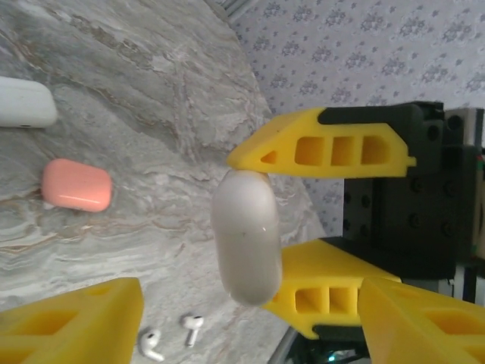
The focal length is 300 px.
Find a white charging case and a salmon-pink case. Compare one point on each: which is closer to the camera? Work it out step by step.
White charging case: at (244, 235), depth ≈ 8.6 cm
Salmon-pink case: at (76, 184), depth ≈ 26.7 cm
Depths: 8.6 < 26.7
Answer: white charging case
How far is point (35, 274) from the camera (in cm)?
23.4
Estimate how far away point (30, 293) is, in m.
0.227
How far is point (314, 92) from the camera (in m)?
0.780
